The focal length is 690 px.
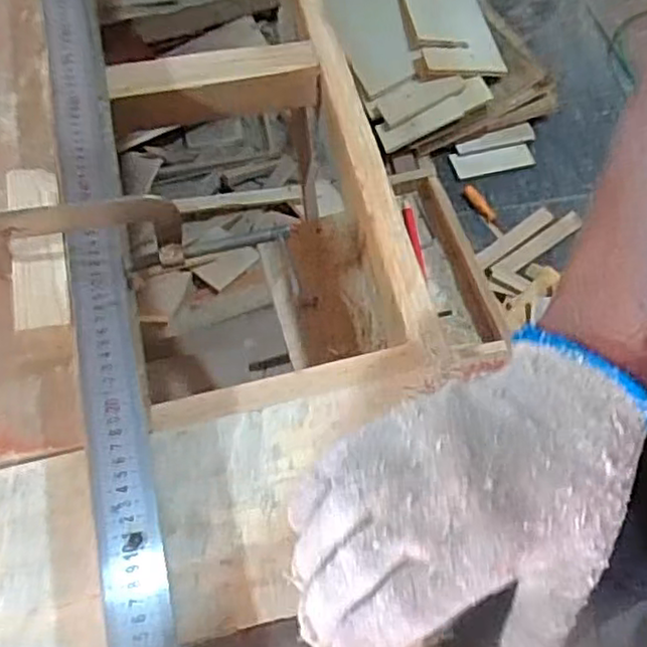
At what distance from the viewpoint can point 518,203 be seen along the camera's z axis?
1.566 metres

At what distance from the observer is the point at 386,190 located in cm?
64.1

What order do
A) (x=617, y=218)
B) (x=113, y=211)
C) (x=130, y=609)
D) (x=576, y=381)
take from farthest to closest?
1. (x=113, y=211)
2. (x=130, y=609)
3. (x=617, y=218)
4. (x=576, y=381)

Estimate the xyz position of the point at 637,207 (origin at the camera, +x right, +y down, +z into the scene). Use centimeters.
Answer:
(15.0, -5.5, 32.3)

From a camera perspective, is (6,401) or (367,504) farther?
(6,401)

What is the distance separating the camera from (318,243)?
742mm

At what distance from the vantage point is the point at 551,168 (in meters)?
1.603

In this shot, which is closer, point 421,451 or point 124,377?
point 421,451

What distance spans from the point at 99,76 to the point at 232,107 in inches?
5.47

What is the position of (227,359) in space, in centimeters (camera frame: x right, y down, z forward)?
(-17.9, 6.8, 130.1)

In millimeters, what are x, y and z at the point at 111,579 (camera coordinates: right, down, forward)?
(-128, 154, 420)

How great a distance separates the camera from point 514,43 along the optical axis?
64.67 inches

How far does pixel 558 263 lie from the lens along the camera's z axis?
1449 millimetres

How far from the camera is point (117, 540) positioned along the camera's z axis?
1.418 feet

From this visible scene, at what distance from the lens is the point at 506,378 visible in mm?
309

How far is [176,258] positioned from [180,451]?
16.2 centimetres

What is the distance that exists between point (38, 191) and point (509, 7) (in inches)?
63.92

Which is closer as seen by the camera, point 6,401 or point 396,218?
point 6,401

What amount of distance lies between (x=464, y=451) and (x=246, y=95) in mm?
558

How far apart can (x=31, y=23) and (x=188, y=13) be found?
3.393 ft

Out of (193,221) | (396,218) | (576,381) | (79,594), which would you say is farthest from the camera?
(193,221)

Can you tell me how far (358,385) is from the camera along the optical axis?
1.728 feet

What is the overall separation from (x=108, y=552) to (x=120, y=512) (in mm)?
25
